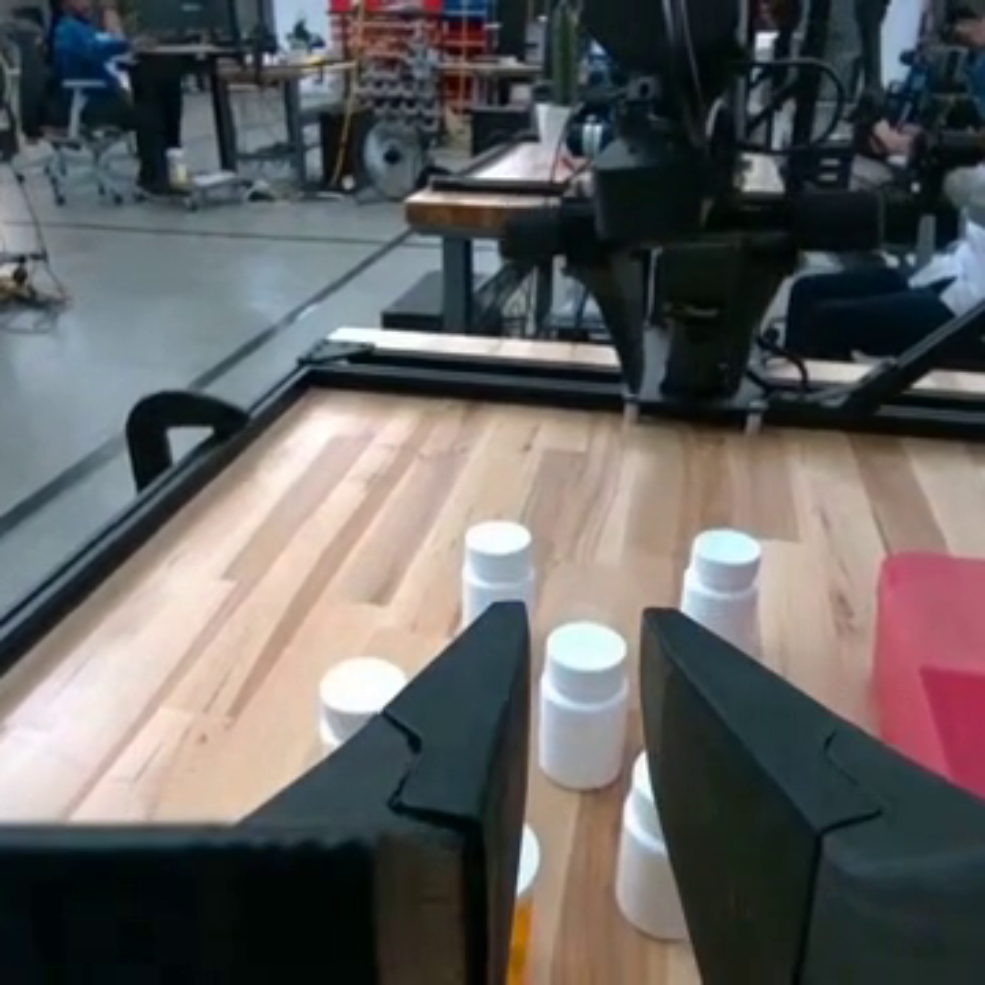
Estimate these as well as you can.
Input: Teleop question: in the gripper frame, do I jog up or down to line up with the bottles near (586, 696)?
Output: Down.
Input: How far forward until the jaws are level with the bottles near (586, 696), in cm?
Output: ~23.6 centimetres.
